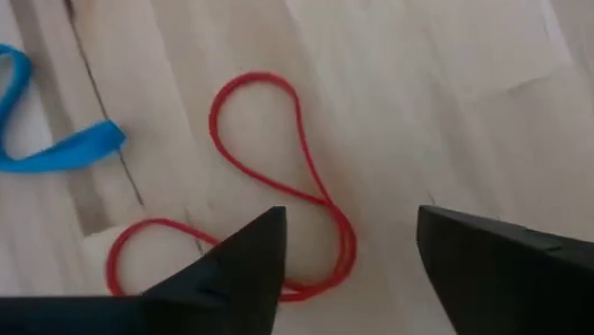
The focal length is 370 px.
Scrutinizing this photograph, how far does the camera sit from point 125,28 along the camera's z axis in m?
0.13

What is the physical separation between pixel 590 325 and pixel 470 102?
0.09 metres

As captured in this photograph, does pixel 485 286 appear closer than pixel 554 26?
Yes

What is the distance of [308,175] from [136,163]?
57mm

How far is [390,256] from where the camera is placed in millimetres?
121

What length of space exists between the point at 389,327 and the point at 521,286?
67mm

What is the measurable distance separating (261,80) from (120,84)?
0.157 ft

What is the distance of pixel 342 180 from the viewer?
0.402 feet

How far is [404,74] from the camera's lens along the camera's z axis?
0.12 metres

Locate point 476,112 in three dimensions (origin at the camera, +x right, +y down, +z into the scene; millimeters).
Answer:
(62, -19, 123)

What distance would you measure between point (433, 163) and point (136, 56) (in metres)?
0.11

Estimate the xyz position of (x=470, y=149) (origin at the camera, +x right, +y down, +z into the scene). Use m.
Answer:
(0.059, -0.006, 0.122)

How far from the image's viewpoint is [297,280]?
0.12 meters

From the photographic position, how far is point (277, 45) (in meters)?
0.12

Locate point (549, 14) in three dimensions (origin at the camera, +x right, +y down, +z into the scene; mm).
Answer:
(90, -55, 124)

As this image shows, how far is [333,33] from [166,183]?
76mm

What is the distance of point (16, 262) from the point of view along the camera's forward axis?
0.405ft

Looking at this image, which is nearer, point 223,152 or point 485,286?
point 485,286

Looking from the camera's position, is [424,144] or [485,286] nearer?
[485,286]

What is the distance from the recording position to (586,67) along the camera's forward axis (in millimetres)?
123

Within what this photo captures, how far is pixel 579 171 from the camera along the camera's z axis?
12.1cm
